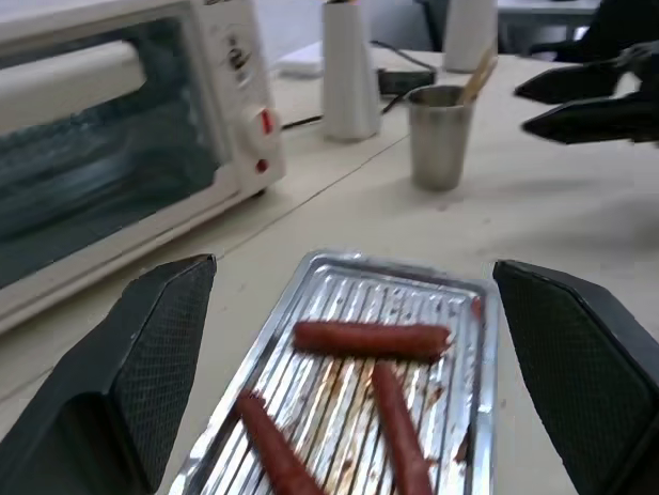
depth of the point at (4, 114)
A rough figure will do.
The depth of the point at (4, 114) is 0.21 metres.
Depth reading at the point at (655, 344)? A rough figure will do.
Measured from the camera, the point at (655, 344) is 0.06 metres away.
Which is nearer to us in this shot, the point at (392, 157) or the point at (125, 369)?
Between the point at (392, 157) and the point at (125, 369), the lens is nearest to the point at (125, 369).
